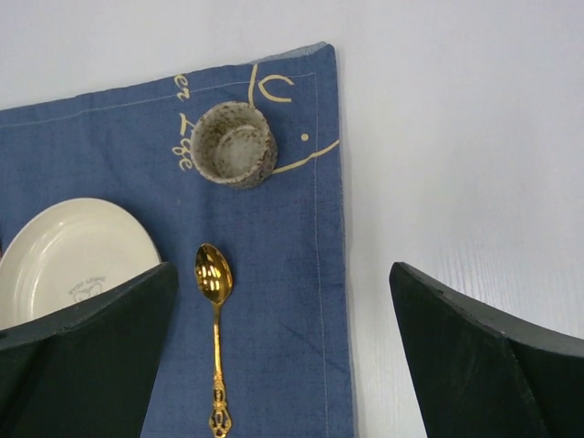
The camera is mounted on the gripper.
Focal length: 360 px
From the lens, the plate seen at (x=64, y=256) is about 0.358 metres away.
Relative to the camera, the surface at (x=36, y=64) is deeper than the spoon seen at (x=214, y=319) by 0.111 metres.
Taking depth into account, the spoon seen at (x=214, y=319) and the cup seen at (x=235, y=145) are 0.159 metres apart.
